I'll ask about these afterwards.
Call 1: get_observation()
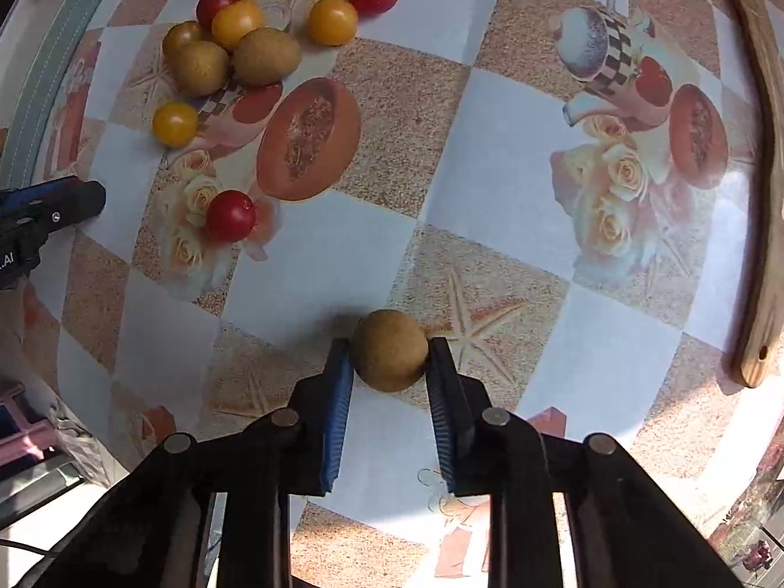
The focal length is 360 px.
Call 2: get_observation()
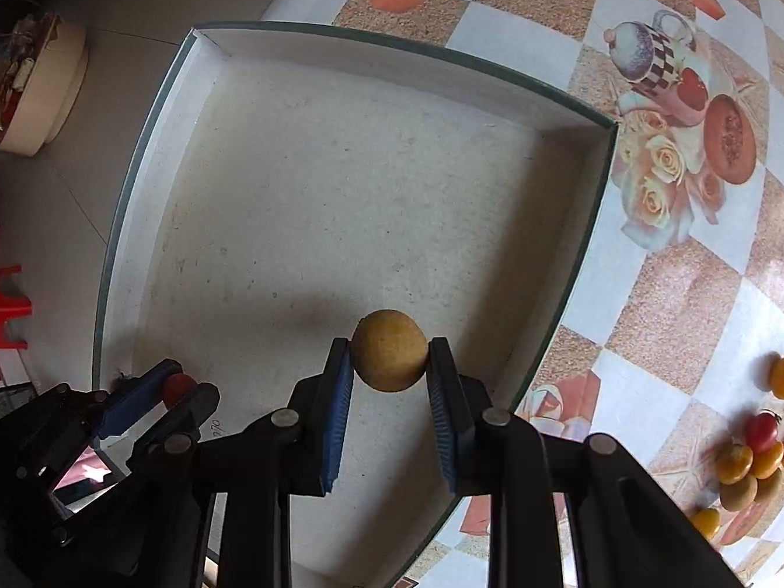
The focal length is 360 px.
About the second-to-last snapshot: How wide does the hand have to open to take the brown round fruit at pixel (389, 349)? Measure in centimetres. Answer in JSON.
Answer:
{"result_cm": 2.5}
